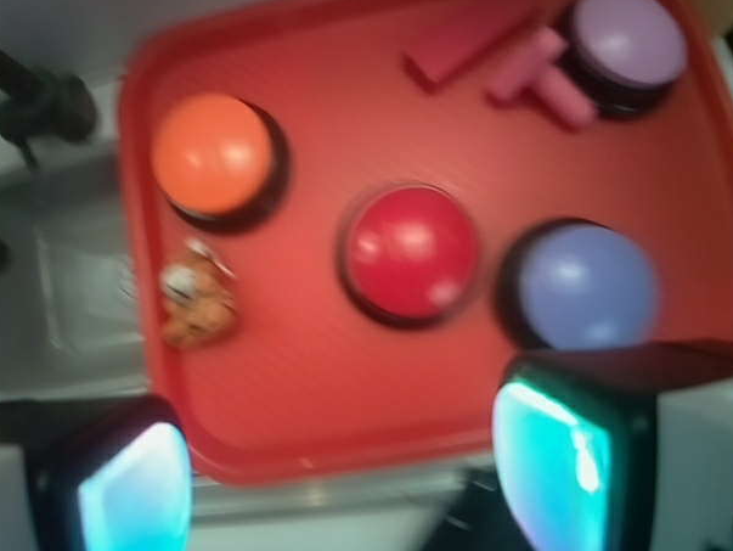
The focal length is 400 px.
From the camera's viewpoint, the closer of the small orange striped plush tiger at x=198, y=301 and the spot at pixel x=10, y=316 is the small orange striped plush tiger at x=198, y=301.
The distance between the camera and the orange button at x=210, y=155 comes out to 224 millimeters.
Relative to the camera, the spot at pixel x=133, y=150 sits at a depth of 253 millimeters.
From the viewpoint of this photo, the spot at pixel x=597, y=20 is 229 millimeters away.
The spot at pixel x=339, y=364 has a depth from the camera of 249 millimeters.
